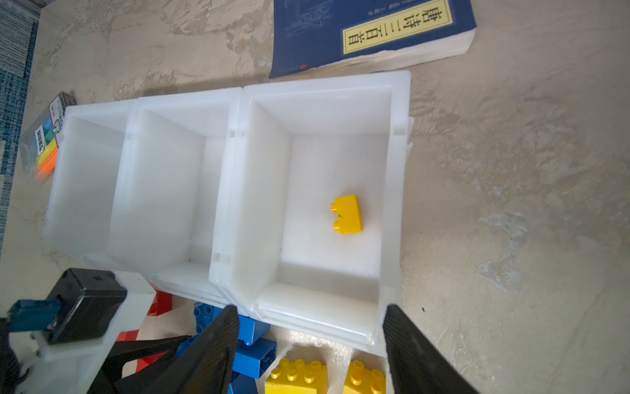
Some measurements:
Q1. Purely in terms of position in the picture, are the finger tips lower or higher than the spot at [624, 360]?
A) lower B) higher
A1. B)

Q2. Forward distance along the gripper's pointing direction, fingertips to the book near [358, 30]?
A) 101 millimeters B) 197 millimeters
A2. B)

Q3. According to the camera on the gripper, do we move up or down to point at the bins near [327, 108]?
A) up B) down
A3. A)

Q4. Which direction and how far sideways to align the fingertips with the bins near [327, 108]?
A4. right by 14 millimeters

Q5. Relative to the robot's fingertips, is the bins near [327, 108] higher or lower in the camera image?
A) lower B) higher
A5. B)

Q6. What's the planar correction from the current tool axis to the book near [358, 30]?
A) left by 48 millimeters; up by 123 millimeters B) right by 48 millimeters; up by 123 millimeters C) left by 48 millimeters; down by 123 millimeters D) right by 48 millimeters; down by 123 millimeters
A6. B)

